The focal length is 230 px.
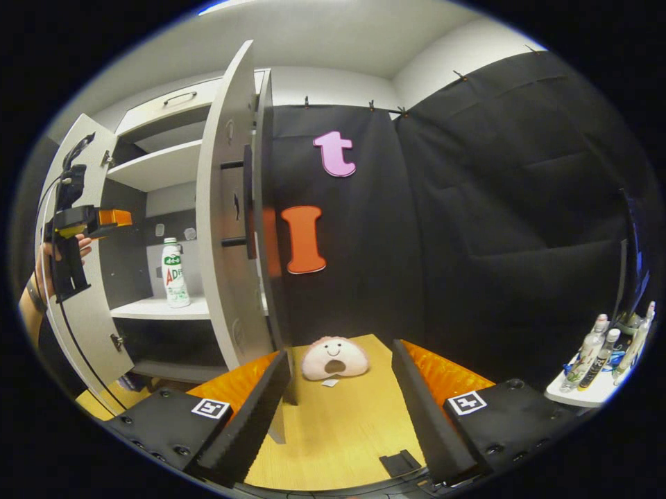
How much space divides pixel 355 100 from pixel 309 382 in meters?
1.923

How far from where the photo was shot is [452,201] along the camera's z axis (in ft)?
2.787

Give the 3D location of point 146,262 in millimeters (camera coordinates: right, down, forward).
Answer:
(-732, 51, 637)

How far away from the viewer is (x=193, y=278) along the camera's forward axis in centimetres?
69.0

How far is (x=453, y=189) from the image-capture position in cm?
84.0

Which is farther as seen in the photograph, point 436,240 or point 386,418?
point 436,240

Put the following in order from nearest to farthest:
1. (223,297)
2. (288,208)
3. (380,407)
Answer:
(223,297) → (380,407) → (288,208)

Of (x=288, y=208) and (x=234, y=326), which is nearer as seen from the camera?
(x=234, y=326)

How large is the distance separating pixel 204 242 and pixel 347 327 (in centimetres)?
93.4

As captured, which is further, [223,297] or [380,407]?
[380,407]

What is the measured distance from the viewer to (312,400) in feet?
1.776

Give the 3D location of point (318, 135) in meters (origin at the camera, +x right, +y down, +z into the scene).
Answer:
(-0.072, -0.640, 0.960)

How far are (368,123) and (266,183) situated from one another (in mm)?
878

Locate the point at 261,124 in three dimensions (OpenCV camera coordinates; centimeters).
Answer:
(-16.5, -33.0, 41.9)

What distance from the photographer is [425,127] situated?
3.013 feet

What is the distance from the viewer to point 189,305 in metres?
0.523

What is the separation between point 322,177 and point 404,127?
618 mm

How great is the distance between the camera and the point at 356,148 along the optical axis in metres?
1.001

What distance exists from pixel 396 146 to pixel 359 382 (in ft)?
4.073

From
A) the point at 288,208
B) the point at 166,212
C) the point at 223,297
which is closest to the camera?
the point at 223,297

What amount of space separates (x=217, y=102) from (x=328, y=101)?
4.520ft

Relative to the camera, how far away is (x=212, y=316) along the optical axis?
192 millimetres

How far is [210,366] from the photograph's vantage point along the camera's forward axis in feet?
1.702
